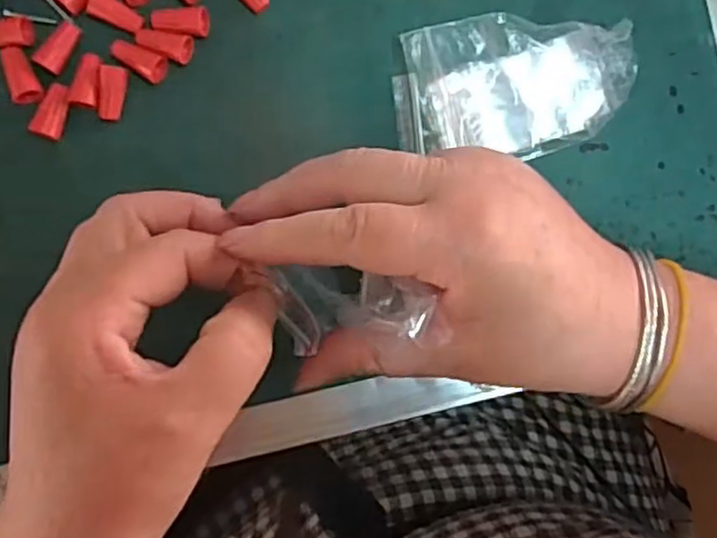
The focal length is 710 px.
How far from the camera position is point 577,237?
0.791 ft

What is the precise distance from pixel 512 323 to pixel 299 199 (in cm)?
8.3

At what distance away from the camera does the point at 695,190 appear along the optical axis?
1.032 ft

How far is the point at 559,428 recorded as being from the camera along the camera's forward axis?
424 millimetres

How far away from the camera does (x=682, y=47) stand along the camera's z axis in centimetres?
31.3

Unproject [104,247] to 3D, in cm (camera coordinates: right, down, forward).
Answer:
(-8.4, -0.8, 24.6)

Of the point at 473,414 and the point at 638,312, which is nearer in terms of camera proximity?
the point at 638,312

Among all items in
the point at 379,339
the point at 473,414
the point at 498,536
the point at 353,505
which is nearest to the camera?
the point at 379,339

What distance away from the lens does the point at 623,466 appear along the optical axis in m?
0.424

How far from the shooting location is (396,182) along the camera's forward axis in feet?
0.763

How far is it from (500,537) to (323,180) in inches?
6.62

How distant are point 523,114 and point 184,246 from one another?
0.519ft

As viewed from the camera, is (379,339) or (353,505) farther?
(353,505)

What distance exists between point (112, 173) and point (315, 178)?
115 mm

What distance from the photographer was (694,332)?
0.807 feet

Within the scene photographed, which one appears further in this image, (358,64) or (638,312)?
(358,64)

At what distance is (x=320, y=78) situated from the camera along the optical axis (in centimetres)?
31.1

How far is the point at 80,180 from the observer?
1.022 ft

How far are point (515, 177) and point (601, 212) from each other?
0.096 metres

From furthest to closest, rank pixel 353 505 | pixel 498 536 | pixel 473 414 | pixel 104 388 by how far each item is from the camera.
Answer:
1. pixel 473 414
2. pixel 353 505
3. pixel 498 536
4. pixel 104 388

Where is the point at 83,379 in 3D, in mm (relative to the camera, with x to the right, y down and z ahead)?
(-78, 31, 215)

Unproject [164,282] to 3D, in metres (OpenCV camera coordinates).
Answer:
(-0.061, 0.003, 0.233)

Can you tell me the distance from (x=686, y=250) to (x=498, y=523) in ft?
0.481
